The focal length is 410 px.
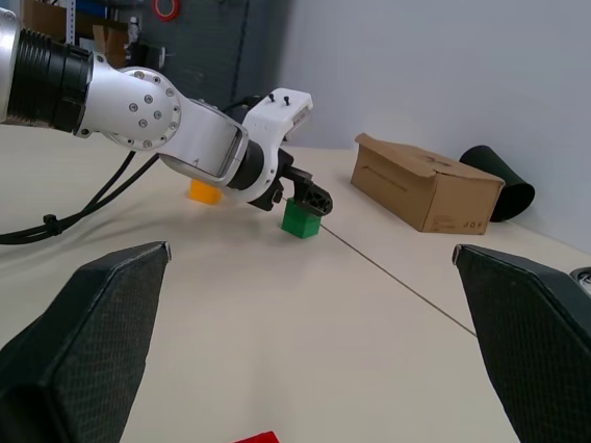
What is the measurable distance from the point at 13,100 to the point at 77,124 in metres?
0.035

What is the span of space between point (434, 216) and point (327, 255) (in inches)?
7.92

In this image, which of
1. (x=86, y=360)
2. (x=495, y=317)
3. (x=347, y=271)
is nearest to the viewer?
(x=86, y=360)

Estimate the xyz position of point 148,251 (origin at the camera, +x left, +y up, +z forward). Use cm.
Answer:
(3.2, -0.6, 8.8)

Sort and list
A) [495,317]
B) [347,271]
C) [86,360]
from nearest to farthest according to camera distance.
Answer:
[86,360] < [495,317] < [347,271]

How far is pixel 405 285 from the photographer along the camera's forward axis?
1.252 ft

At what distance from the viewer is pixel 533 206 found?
67.9cm

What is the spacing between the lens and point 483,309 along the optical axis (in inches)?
3.47

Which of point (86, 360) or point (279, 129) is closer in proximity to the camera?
point (86, 360)

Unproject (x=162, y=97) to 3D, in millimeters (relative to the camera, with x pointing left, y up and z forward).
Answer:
(89, 83, 274)

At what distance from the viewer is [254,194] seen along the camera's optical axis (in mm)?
351

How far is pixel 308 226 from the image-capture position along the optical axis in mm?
430

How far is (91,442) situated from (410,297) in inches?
12.90

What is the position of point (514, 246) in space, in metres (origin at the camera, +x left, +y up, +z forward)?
(-0.299, -0.035, 0.561)

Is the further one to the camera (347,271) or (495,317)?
(347,271)

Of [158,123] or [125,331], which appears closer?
[125,331]

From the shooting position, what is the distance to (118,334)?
0.231ft

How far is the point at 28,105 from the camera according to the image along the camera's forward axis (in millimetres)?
235

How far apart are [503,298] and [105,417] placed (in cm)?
7.5

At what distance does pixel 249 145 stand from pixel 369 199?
1.084 feet

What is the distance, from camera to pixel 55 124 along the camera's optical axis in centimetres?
25.1

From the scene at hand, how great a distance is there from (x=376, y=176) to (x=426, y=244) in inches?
6.60

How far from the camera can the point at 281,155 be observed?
375 mm
